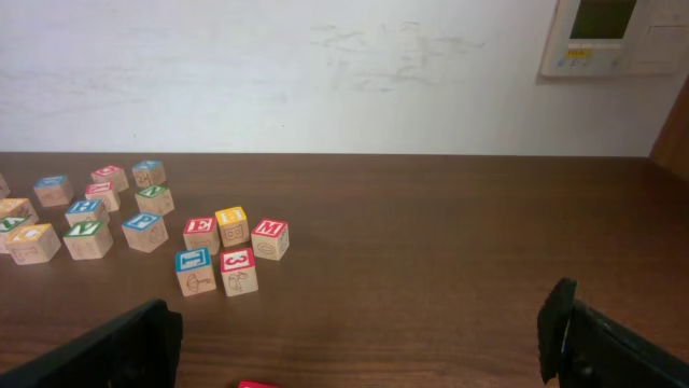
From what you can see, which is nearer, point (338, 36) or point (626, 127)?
point (338, 36)

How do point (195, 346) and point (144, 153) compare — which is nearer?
point (195, 346)

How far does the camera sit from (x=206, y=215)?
454 mm

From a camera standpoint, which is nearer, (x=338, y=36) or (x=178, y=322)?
(x=178, y=322)

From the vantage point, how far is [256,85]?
1.881 feet

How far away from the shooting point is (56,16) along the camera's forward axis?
523 mm

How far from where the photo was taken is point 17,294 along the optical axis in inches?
12.98

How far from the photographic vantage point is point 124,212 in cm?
45.5

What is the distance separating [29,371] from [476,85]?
24.32 inches

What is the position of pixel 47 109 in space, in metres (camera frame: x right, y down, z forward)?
(-0.504, -0.143, 0.594)

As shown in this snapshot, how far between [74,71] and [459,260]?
649 millimetres

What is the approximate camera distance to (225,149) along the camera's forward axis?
63.1cm

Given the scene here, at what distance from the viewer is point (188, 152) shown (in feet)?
2.078

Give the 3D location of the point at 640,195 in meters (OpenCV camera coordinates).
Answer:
(0.437, 0.004, 0.506)

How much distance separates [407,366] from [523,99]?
498 millimetres

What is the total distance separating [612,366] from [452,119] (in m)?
0.572

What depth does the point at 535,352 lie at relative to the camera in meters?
0.279

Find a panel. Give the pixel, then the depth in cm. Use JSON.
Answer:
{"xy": [608, 39], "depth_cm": 53.0}
